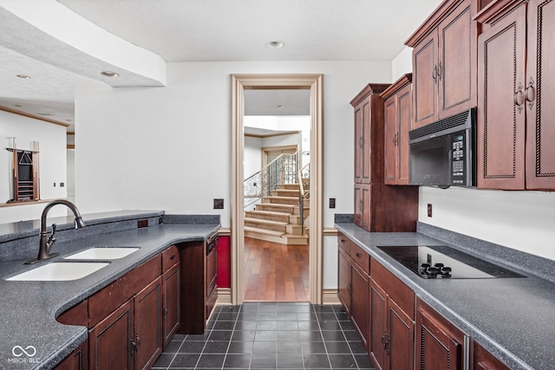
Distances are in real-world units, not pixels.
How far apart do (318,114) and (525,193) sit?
208cm

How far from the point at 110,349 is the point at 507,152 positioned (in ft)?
6.74

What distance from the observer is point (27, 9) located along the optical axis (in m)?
2.06

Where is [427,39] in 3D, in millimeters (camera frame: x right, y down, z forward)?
(926, -897, 2014)

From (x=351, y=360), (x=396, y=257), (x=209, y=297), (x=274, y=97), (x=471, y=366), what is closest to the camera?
(x=471, y=366)

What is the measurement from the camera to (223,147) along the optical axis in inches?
137

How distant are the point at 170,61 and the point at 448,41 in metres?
2.71

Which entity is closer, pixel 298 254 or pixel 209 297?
pixel 209 297

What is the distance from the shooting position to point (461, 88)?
1.65 metres

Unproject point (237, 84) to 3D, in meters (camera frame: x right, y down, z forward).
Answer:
(-0.42, -1.06, 3.45)

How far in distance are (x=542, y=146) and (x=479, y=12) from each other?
0.71m

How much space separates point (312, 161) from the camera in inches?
136

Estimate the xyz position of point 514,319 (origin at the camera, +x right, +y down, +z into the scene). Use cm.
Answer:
(80, 46, 111)

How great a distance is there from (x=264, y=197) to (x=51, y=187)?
4.85 metres

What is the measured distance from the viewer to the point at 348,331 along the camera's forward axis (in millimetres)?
2879

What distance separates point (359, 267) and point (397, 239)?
1.23 feet

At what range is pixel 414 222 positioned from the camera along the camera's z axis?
9.66 feet

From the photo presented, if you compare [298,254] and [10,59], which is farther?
[298,254]

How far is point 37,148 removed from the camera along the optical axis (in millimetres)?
6605

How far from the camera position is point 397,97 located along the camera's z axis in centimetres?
259

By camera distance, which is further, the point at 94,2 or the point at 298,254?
the point at 298,254

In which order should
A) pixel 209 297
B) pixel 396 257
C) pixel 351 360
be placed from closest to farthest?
1. pixel 396 257
2. pixel 351 360
3. pixel 209 297

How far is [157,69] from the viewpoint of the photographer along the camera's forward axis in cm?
330
